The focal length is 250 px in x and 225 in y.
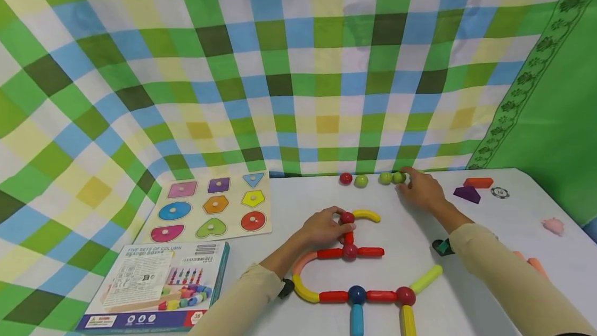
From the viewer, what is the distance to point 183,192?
698mm

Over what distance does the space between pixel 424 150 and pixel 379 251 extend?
30.8 centimetres

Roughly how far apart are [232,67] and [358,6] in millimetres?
259

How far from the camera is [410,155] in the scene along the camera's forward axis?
644 mm

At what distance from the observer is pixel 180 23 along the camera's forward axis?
1.399 ft

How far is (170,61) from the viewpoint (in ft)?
1.578

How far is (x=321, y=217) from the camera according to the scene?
0.535 metres

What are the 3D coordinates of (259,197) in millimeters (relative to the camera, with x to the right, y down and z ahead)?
(-100, 86, 658)

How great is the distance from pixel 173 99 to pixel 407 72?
48.6 centimetres

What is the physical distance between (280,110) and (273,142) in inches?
4.18

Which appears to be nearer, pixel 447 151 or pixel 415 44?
pixel 415 44

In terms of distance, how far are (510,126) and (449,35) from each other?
319 mm

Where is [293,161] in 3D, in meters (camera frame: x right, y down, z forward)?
(-0.013, -0.021, 0.693)

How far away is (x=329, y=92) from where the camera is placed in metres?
0.519

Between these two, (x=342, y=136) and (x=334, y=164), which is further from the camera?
(x=334, y=164)

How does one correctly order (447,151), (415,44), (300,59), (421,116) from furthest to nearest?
(447,151) > (421,116) > (300,59) > (415,44)

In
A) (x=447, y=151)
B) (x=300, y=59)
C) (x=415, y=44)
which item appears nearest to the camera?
(x=415, y=44)

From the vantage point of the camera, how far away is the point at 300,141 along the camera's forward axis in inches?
25.02

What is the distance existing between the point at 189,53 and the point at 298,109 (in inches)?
9.45

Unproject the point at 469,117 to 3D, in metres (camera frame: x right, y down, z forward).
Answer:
(0.390, -0.128, 0.549)

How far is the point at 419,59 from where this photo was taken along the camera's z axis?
440mm

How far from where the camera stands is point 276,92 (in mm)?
542
